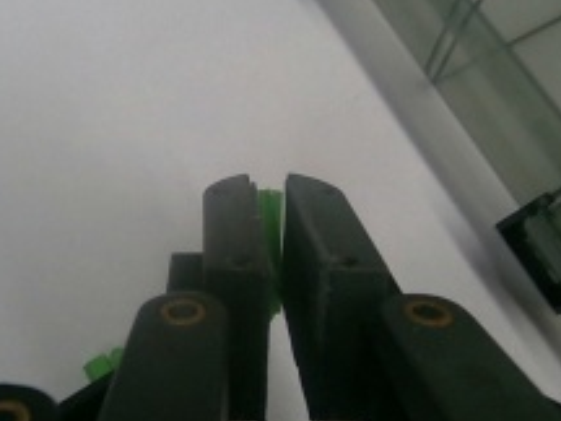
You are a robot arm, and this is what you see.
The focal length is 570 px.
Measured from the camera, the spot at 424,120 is 17 centimetres away.
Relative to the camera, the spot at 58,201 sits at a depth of 17 centimetres.
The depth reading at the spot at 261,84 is 18 centimetres.
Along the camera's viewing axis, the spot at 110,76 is 18 centimetres out.
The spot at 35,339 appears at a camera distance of 16 centimetres.
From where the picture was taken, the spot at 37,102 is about 18 centimetres away.
